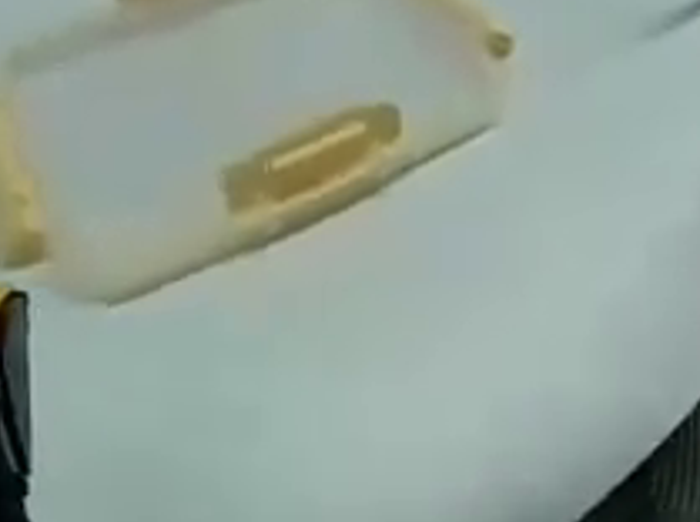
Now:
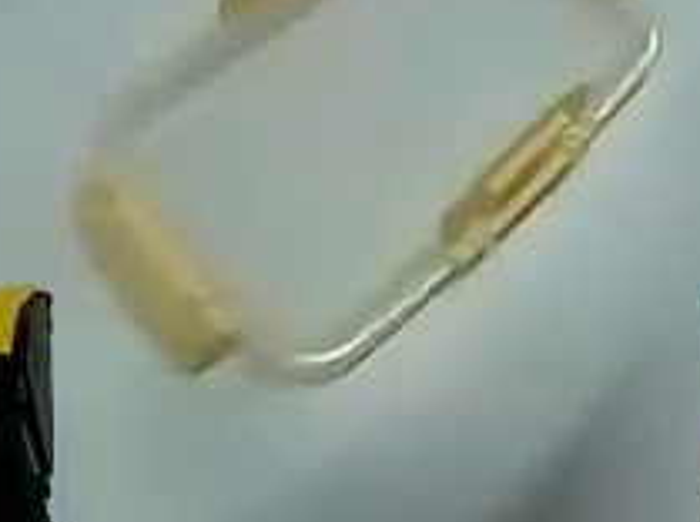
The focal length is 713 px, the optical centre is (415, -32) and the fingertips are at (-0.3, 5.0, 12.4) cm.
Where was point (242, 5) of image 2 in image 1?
out of view
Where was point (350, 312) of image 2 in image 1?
[146, 250]
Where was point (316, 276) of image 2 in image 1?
[127, 213]
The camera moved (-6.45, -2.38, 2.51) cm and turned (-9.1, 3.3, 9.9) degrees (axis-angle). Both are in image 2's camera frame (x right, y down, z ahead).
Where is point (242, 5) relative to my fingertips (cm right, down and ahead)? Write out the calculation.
Same point in image 1: out of view, so can't triangulate
Depth by eye ≈ 22.8 cm
Right of the camera ≈ -5.7 cm
Down from the camera ≈ 1.2 cm
From the fingertips = (right, down, depth) − fingertips = (-5.7, 1.2, 22.8) − (-0.3, 5.0, 12.4) = (-5.4, -3.8, 10.4) cm
Between the fingers? no
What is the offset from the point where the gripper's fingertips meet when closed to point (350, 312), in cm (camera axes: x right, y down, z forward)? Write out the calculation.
Same point in image 1: (146, 250)
Lens distortion: too large to triangulate
Depth by eye ≈ 17.9 cm
Right of the camera ≈ -1.8 cm
Down from the camera ≈ 9.5 cm
From the fingertips = (right, down, depth) − fingertips = (-1.8, 9.5, 17.9) − (-0.3, 5.0, 12.4) = (-1.5, 4.5, 5.5) cm
Between the fingers? no
